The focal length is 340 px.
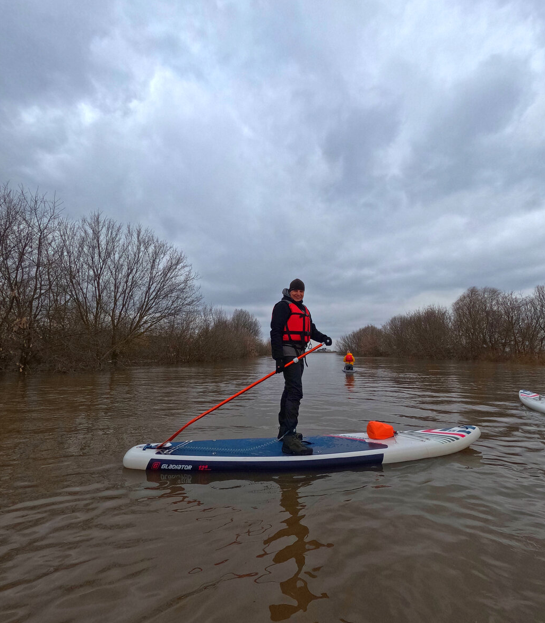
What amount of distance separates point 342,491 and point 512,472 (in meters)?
2.16

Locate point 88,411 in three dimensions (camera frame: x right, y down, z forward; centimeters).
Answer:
(-435, 237, 800)

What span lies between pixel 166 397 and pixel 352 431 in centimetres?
642

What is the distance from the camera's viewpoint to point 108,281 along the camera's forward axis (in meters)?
24.9

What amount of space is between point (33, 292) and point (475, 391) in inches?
797

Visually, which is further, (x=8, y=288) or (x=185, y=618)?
(x=8, y=288)

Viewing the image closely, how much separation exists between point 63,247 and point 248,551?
2264 centimetres

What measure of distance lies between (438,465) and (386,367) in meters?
25.1

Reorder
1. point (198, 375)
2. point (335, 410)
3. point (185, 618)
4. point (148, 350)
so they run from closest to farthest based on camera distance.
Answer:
point (185, 618) → point (335, 410) → point (198, 375) → point (148, 350)

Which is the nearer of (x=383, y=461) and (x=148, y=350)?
(x=383, y=461)

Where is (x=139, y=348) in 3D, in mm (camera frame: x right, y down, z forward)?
(-10789, 3064, 27575)

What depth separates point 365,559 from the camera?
2424mm

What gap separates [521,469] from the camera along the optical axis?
415 centimetres

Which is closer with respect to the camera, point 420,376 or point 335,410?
point 335,410

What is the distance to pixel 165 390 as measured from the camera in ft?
41.0

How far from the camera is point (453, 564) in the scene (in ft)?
7.76

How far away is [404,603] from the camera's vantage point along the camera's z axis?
6.59ft

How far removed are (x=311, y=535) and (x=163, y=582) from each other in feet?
3.82

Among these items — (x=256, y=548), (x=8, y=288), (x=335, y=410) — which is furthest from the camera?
(x=8, y=288)

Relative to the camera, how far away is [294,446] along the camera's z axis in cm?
446

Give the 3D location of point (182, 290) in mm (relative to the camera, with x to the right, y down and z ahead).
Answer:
(-7236, -1619, 27227)

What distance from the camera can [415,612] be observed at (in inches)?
76.5

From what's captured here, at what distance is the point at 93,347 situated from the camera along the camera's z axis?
69.0 ft
